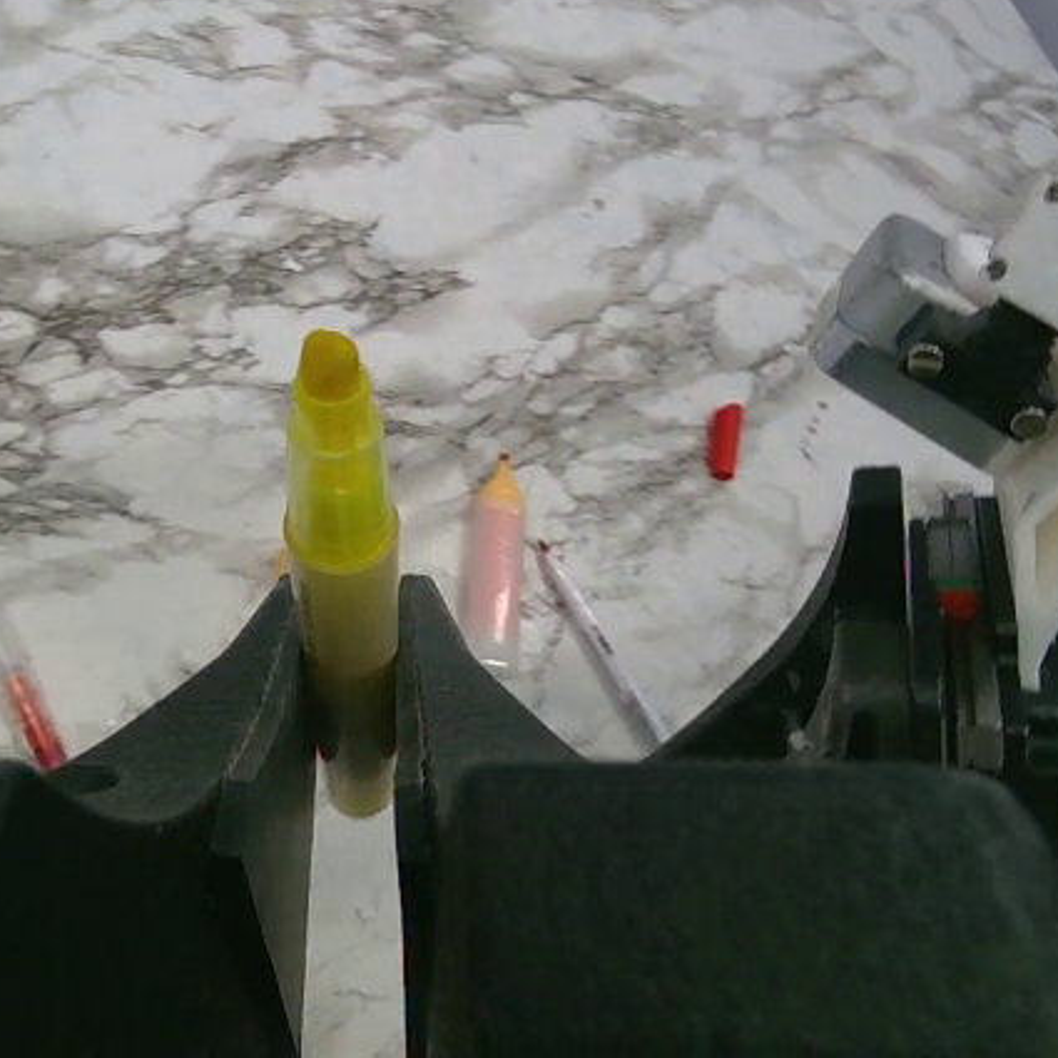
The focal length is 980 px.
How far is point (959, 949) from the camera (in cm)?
3.0
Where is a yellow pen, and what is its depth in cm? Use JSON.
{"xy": [339, 524], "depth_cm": 8.8}
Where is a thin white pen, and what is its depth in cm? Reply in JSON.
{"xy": [578, 608], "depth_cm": 43.9}
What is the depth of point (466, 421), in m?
0.466
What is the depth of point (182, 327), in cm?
44.3
